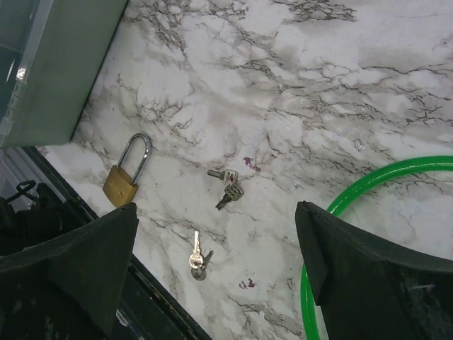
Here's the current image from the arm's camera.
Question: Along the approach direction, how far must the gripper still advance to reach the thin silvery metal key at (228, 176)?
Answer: 12.3 centimetres

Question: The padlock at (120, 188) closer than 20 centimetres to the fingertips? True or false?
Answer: False

